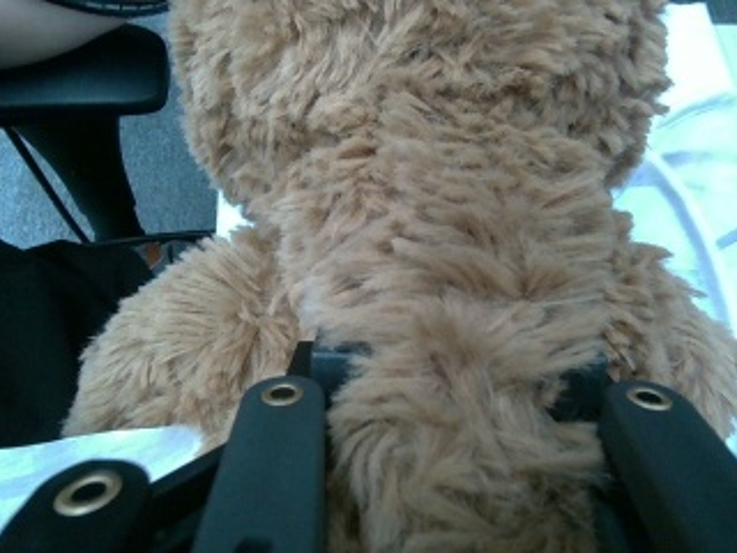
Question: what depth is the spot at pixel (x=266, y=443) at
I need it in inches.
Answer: ~2.7 in

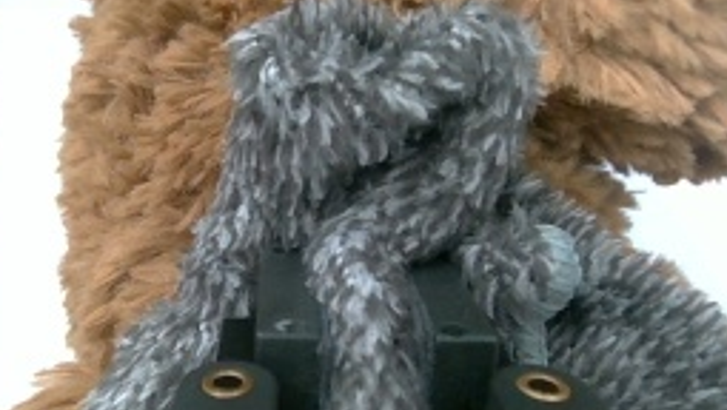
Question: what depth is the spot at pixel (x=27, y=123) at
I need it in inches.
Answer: ~10.8 in

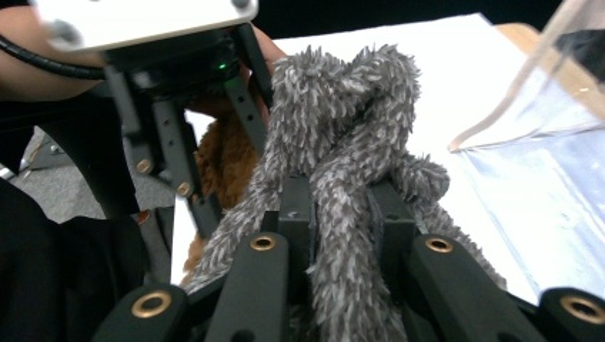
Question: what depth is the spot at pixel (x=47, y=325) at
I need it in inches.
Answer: ~10.1 in

